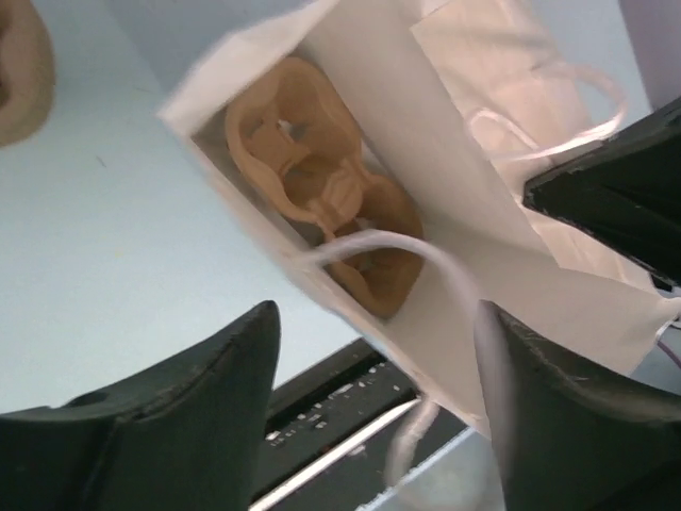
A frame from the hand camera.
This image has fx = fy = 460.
Q1. camera-to-spot at (93, 93) minus camera-to-spot at (600, 408)? Tell me briefly.
A1. That's about 31.2 cm.

Q2. Let me know the depth of the spot at (163, 38). Tell me briefly.
A2. Its depth is about 39.0 cm.

Q3. Which is closer to where the photo was taken from, the spot at (170, 64) or the spot at (648, 42)? Tell me briefly.
A3. The spot at (170, 64) is closer to the camera.

Q4. Between the spot at (600, 408) and the spot at (346, 464), what's the distance? Tell me briefly.
A4. Looks like 42.7 cm.

Q5. Given the spot at (627, 35) and the spot at (346, 464), return the one farther from the camera. Tell me briefly.
A5. The more distant is the spot at (627, 35).

